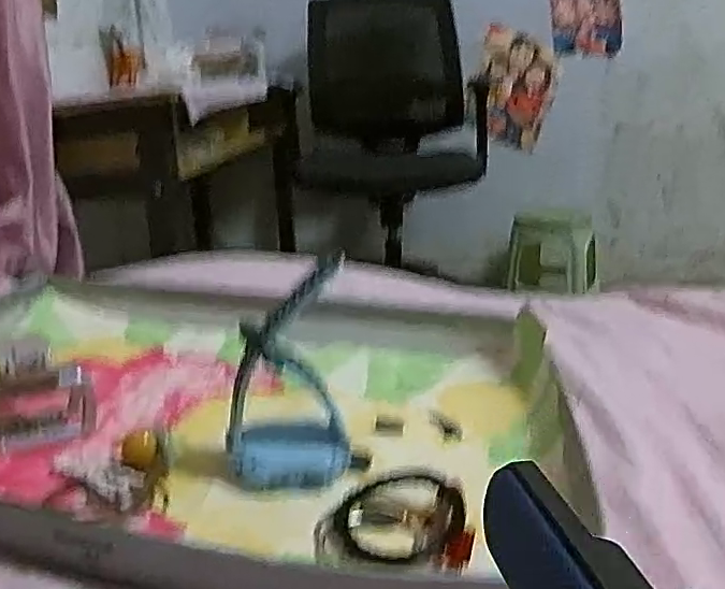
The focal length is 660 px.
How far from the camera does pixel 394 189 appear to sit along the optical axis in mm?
1608

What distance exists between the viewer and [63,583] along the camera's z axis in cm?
20.6

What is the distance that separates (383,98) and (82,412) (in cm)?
169.9

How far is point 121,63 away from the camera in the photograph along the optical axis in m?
1.557

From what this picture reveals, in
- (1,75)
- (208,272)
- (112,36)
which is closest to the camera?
(208,272)

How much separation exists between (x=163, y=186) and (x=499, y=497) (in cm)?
101.5

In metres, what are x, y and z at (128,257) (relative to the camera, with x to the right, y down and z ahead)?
(-0.631, -0.100, 1.704)

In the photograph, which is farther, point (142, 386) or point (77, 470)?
point (142, 386)

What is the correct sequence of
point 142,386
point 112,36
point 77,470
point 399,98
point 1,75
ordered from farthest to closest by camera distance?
1. point 399,98
2. point 112,36
3. point 1,75
4. point 142,386
5. point 77,470

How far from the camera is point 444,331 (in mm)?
427

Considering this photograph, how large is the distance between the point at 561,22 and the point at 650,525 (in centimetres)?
204.2

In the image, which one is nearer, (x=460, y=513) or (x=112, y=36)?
(x=460, y=513)

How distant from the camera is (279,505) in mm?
271

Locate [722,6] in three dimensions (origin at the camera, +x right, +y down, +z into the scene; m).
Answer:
(1.313, -0.945, 1.890)

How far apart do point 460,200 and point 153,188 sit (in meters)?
1.332

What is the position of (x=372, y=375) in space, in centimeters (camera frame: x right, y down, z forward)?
(0.7, 4.9, 39.7)

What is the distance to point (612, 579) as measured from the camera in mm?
77

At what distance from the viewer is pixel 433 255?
7.348 ft

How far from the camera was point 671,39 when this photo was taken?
1.947 metres

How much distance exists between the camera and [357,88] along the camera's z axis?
1.866 metres

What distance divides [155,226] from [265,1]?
1.278 metres

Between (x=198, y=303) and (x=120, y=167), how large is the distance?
2.265 ft

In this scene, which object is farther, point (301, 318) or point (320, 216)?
point (320, 216)
